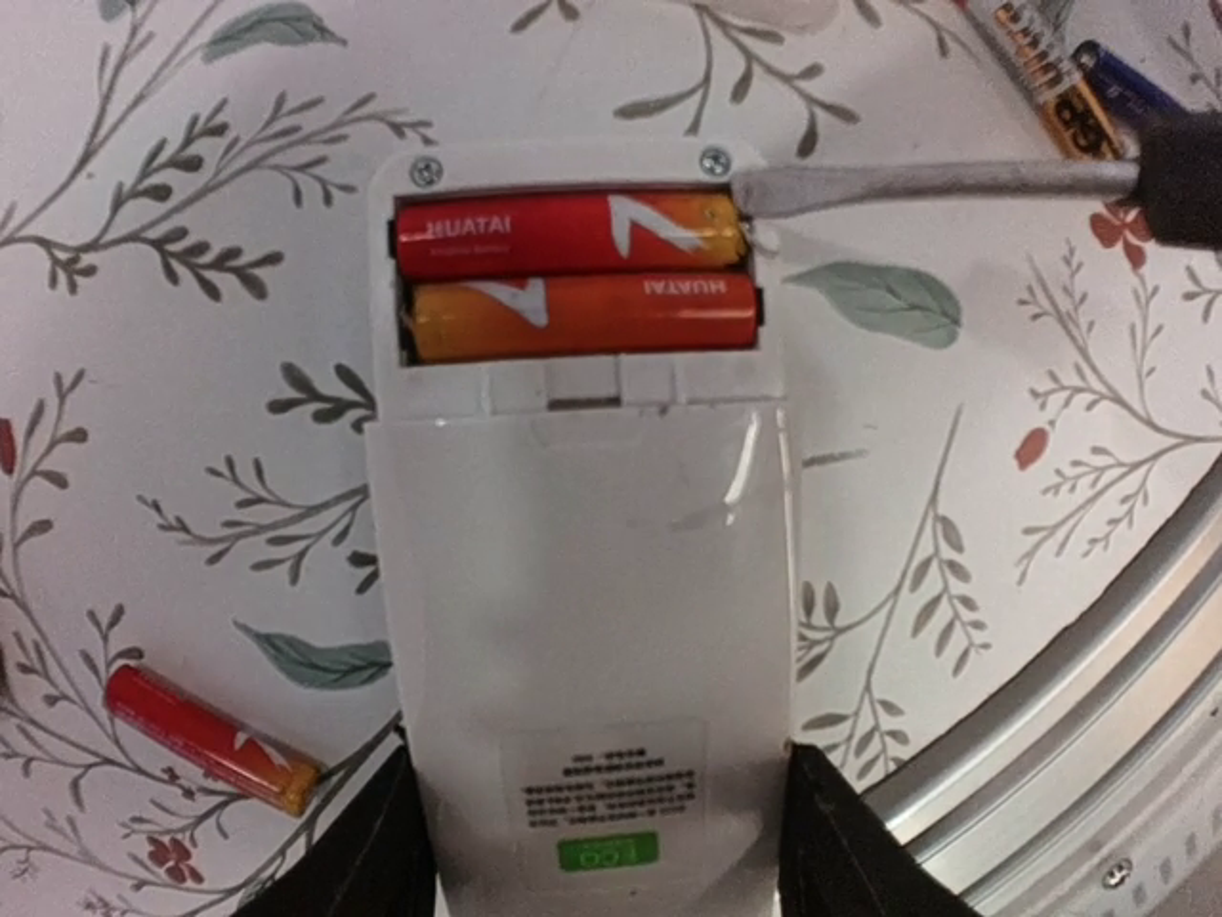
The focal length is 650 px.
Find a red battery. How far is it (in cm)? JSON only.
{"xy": [256, 765], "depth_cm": 9.3}
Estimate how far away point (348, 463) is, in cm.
9.3
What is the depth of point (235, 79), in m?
0.08
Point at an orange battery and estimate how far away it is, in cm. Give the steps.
Position in the image: (642, 314)
Opposite edges: (407, 323), (756, 308)
Size in the image = sqrt((756 - 407)**2 + (323 - 308)**2) = 349 px
Real size ~ 4.3 cm
Distance from the camera = focal length * real size / size in the image = 650 * 4.3 / 349 = 8.0 cm
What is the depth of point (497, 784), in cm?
8.1
